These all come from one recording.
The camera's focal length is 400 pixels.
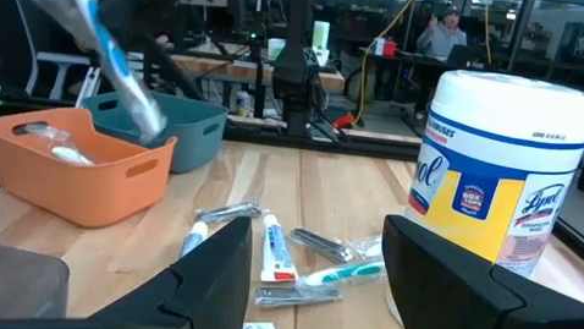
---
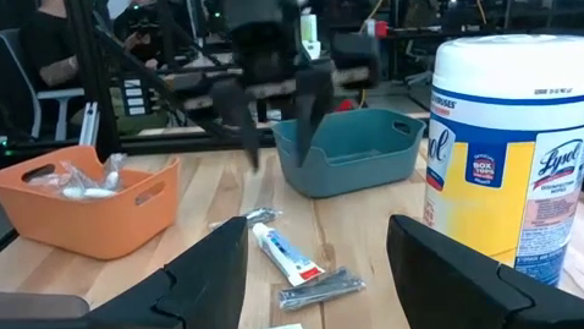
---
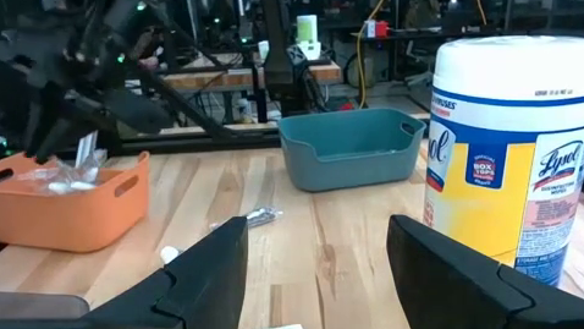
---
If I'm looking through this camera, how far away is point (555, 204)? 25 centimeters
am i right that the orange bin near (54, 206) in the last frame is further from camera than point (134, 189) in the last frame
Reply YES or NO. NO
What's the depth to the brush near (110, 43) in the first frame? 30 centimeters
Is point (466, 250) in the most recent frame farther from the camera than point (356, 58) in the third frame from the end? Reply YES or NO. NO
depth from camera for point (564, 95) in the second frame 23 centimeters
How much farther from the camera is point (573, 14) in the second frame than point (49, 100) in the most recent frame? 347 centimeters
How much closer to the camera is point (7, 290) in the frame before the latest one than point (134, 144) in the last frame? 39 centimeters
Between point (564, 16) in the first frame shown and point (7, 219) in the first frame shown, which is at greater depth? point (564, 16) in the first frame shown
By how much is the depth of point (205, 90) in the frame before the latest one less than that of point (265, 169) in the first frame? 28 centimeters
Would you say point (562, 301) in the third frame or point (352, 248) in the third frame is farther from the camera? point (352, 248) in the third frame
